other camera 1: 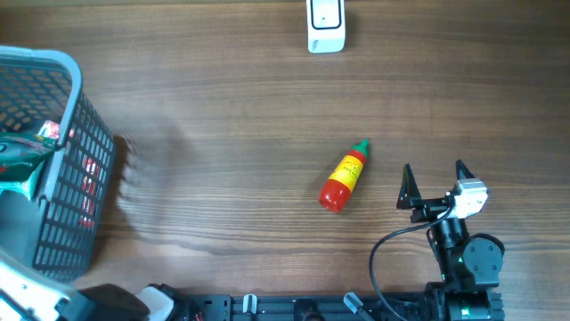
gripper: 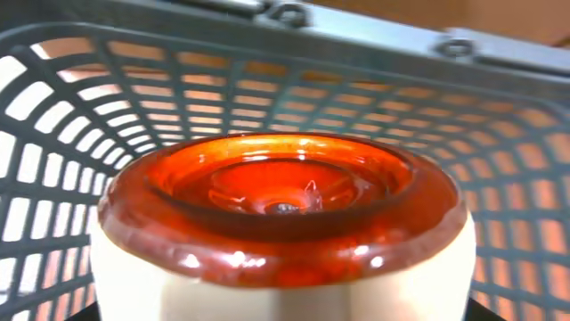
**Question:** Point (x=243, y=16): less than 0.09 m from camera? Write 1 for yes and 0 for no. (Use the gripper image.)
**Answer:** 0

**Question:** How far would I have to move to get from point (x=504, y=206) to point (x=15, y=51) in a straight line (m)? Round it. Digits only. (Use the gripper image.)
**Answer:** 0.38

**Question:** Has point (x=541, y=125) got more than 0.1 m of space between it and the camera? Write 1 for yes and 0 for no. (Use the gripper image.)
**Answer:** 1

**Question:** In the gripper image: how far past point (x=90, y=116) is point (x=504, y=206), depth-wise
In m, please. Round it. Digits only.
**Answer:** 0.05

